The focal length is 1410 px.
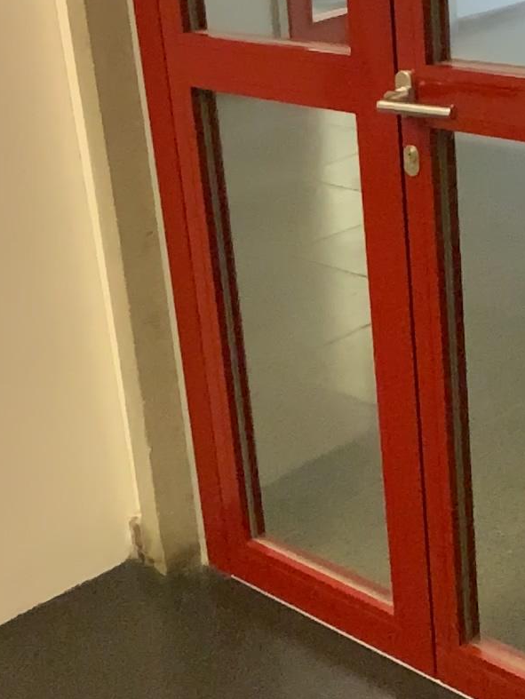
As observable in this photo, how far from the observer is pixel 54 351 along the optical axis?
2.75 m

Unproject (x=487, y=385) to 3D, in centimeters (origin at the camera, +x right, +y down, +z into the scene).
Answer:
(57, 9, 358)

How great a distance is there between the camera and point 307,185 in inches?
124

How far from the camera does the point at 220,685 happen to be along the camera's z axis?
8.35ft

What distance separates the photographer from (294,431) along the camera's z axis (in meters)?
3.32

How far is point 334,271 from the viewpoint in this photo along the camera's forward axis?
3.22m

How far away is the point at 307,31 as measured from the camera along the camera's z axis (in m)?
2.72

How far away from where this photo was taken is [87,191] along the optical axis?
2.68 meters

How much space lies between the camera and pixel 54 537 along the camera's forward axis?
112 inches

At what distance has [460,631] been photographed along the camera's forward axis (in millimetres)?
2570
